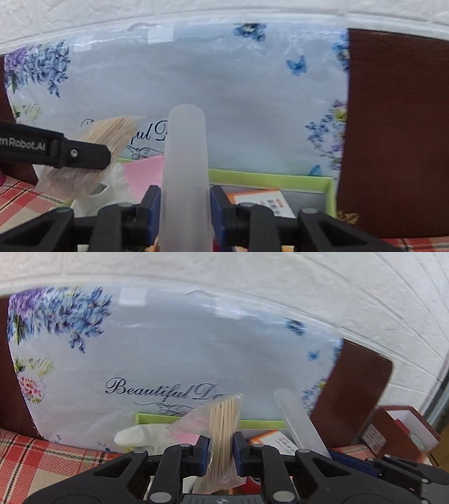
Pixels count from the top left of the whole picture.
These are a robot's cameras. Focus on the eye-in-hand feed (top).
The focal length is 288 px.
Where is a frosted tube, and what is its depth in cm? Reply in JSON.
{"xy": [184, 181], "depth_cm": 14.1}
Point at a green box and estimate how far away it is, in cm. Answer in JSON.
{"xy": [280, 179], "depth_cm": 29.4}
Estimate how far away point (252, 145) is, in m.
0.300
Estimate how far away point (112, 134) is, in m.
0.230
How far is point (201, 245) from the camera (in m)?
0.115
